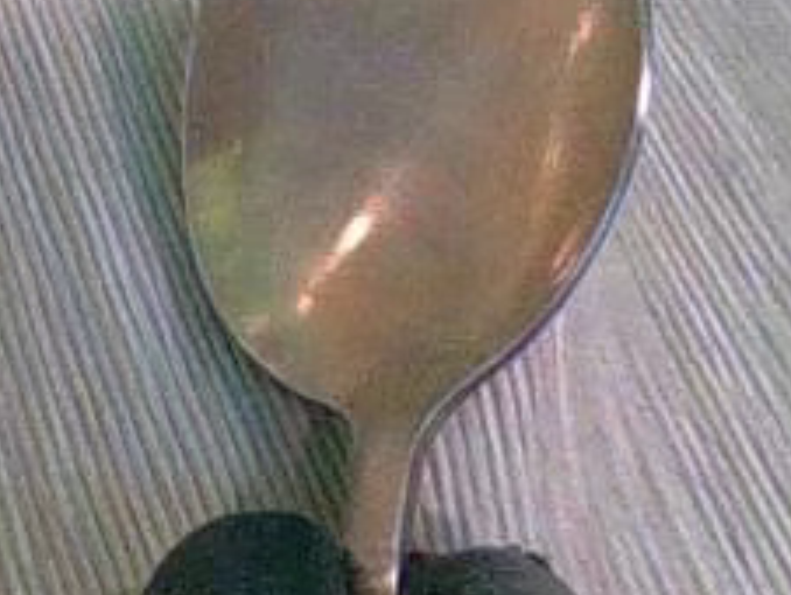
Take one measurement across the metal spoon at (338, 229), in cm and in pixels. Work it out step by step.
Physical span ≈ 3.1 cm
Edge pixels: (183, 188), (565, 290)
Span in pixels = sqrt((565 - 183)^2 + (290 - 188)^2) = 395 px
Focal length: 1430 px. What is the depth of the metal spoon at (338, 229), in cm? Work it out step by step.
Depth = focal length * physical span / span in pixels = 1430 * 3.1 / 395 = 11.2 cm
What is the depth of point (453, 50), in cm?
11.1
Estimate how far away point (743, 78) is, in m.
0.132
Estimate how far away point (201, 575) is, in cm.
8.6
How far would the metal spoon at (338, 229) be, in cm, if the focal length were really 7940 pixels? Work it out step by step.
Depth = focal length * physical span / span in pixels = 7940 * 3.1 / 395 = 62.3 cm
